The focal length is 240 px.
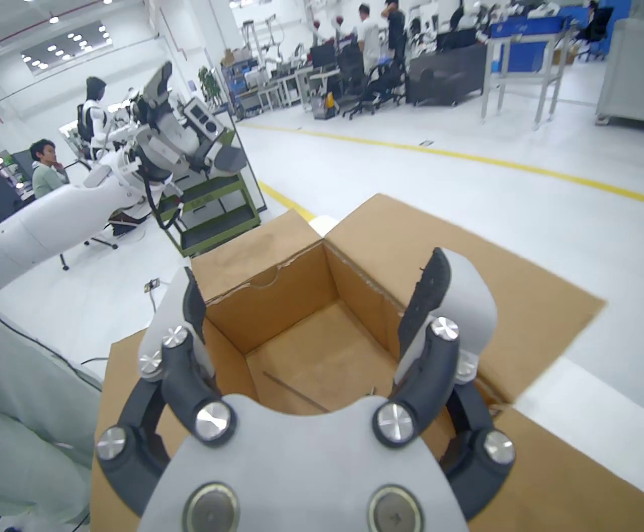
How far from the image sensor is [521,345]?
19.0 centimetres

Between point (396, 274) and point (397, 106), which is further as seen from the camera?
point (397, 106)

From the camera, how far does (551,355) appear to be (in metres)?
0.18

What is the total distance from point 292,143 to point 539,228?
3050 mm

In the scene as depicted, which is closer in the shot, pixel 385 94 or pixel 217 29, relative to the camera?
pixel 385 94

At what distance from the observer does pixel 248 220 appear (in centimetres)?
178.9

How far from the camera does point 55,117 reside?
403.7cm

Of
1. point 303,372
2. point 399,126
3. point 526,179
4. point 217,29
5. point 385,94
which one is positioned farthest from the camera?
point 217,29

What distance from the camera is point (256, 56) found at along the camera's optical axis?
16.610ft

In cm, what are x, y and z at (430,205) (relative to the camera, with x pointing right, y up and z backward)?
(80.1, 34.6, -161.5)

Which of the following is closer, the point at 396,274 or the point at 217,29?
the point at 396,274

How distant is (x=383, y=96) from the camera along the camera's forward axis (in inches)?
143.39

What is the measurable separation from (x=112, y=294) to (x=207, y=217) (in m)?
0.90

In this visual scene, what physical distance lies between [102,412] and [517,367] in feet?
1.37

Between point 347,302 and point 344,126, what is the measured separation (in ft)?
11.83

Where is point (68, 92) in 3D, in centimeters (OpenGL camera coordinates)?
(-460.2, 308.4, -407.4)

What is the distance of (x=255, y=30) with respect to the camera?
500.0 centimetres

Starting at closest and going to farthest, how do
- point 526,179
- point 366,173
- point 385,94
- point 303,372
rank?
point 303,372 < point 526,179 < point 366,173 < point 385,94

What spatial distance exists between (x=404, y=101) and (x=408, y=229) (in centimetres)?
431.0

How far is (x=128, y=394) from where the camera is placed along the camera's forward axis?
26.6 cm

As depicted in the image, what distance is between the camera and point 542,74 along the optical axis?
5.851 feet

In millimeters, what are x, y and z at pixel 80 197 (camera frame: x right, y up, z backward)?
(-351, 88, -344)

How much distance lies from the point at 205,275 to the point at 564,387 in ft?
1.80
